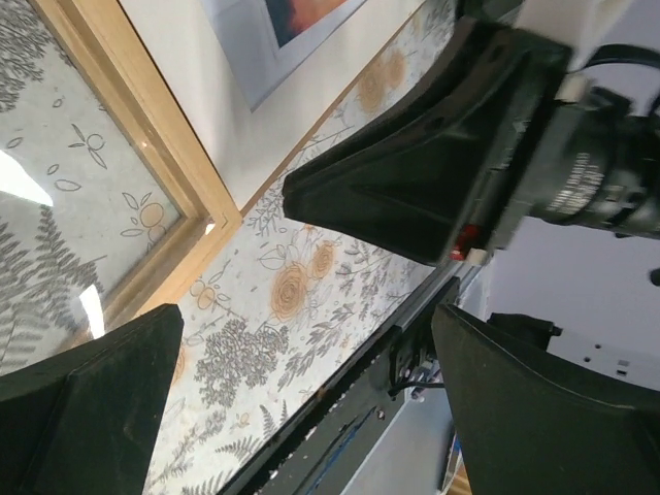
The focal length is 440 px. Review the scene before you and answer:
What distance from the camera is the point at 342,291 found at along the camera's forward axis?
1.233 feet

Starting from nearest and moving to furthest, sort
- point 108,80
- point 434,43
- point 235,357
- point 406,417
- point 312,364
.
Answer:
1. point 108,80
2. point 235,357
3. point 312,364
4. point 434,43
5. point 406,417

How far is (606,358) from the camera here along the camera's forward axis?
1.418ft

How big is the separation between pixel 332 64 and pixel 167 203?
15.1cm

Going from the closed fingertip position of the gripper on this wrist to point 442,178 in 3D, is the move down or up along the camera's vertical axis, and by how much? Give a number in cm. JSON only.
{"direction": "up", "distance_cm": 5.1}

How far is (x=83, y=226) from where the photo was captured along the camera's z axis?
178 millimetres

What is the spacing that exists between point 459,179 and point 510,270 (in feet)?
2.25

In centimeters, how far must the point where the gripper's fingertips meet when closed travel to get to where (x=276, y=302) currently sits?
15.5

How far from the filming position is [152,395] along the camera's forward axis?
117 mm

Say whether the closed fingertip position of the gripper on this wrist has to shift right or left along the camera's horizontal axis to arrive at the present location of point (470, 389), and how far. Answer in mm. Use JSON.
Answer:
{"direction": "right", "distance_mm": 43}

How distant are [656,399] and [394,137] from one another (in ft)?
0.49

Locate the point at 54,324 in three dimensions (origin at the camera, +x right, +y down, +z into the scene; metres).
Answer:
(-0.113, 0.031, 0.175)

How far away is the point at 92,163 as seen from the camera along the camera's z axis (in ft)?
0.58

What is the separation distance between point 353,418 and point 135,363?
1.228 feet

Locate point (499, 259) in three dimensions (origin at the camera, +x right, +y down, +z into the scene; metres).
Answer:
(0.311, 0.022, 0.824)

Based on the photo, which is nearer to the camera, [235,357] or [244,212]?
[244,212]

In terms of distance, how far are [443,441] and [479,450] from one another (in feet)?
2.48

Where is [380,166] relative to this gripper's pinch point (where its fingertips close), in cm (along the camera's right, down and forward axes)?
(2.9, -5.6, 5.0)

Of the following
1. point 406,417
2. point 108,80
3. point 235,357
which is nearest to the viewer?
point 108,80

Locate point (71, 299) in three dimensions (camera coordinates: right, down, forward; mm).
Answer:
(-108, 22, 180)

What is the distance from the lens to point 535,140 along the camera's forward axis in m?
0.18

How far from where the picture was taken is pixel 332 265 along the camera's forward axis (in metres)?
0.35

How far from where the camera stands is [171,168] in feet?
0.65

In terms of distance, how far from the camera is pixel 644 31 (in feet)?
1.95

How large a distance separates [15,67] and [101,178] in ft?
0.16

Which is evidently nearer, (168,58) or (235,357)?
(168,58)

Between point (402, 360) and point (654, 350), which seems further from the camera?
point (654, 350)
